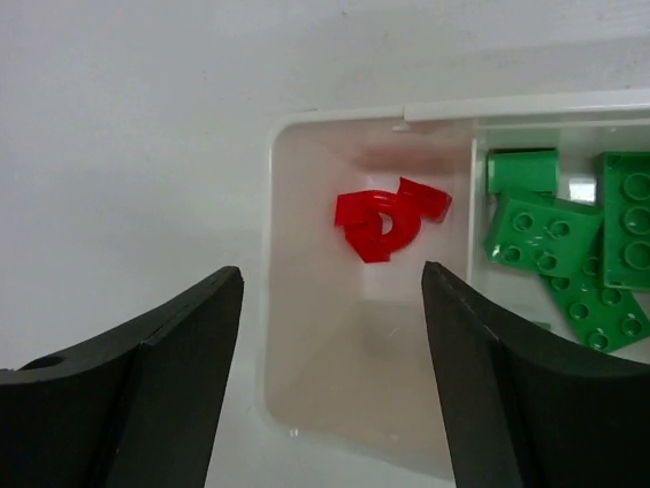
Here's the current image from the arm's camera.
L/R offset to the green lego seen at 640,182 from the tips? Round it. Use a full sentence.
The horizontal offset in the image from the tool tip to the green lego seen at 640,182 is 14 cm to the right.

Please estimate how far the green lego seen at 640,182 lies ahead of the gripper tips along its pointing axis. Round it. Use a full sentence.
Along the gripper's pointing direction, the green lego seen at 640,182 lies ahead of the fingertips by 6 cm.

